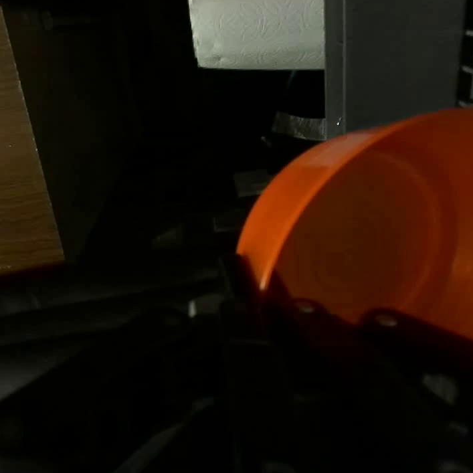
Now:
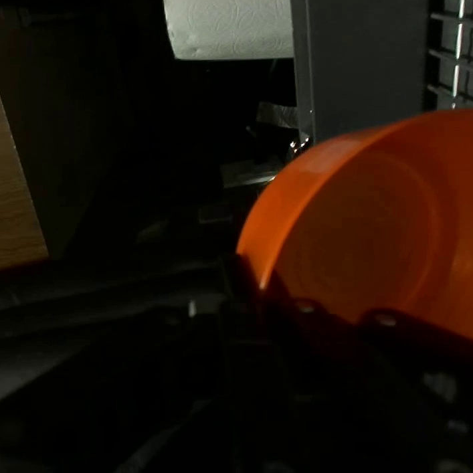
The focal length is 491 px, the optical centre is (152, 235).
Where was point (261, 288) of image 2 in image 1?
on the gripper
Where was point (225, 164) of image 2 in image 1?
[238, 173]
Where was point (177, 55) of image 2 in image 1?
[201, 63]
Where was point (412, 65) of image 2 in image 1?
[444, 80]
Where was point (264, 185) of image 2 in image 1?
hidden
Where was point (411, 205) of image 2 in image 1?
moved
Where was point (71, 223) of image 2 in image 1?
[85, 227]
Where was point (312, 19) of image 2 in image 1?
[348, 32]
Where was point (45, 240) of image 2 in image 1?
[62, 243]
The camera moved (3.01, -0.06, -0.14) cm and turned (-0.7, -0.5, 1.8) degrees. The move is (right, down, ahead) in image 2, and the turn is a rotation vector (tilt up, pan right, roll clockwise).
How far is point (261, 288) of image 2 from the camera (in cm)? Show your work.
Match in image 1: it moves with the camera, so can't triangulate
Estimated depth ~ 13.9 cm
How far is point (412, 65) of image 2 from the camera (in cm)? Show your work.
Match in image 1: (444, 80)
Lens distortion: small
Without the rotation = (444, 80) rotated by (0.7, 0.5, -1.8) degrees = (446, 63)
Parallax in x = 446 - 412 = 34 px
Pixels from centre = 446 - 152 = 294 px
Depth = (focal length * move right - pixels from centre * move ahead) / parallax = (491 * 3.01 - 294 * (-0.14)) / 34 = (1477.91 - (-41.16)) / 34 = 1519.07 / 34 = 44.7 cm
